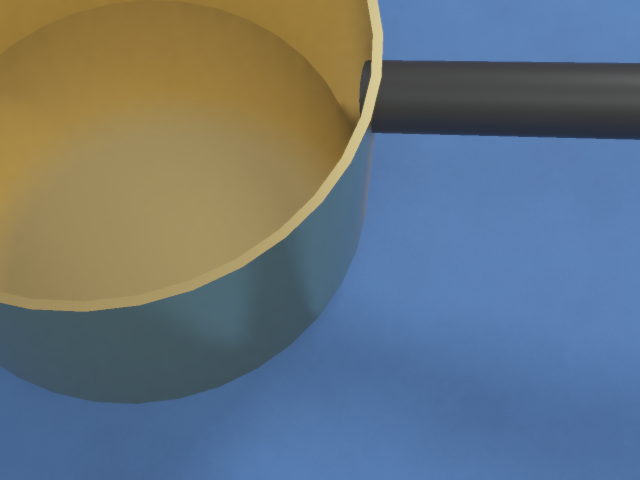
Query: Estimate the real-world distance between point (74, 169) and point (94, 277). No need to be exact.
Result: 4 cm.
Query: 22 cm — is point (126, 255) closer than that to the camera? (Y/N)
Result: N.
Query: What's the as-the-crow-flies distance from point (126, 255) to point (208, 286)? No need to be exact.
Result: 11 cm.
